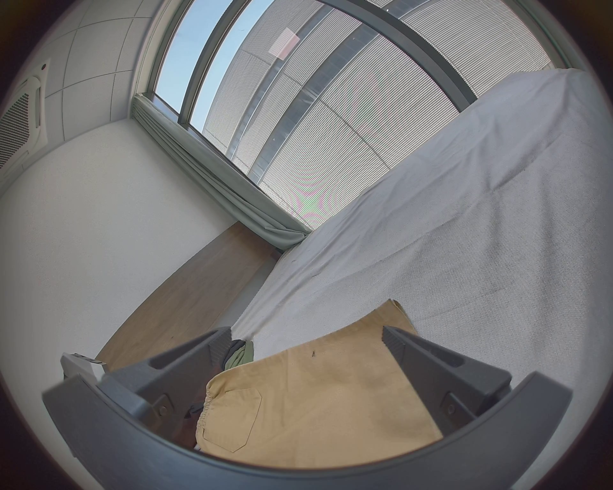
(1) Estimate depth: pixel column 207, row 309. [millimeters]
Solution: About 859 mm from the camera.
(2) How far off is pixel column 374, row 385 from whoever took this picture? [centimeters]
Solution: 13.1 cm, roughly.
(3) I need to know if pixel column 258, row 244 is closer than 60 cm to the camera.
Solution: No
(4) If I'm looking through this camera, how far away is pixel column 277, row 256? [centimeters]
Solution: Approximately 138.1 cm.
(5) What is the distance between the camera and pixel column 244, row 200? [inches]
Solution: It's 46.6 in away.
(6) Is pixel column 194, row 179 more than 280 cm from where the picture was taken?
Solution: No
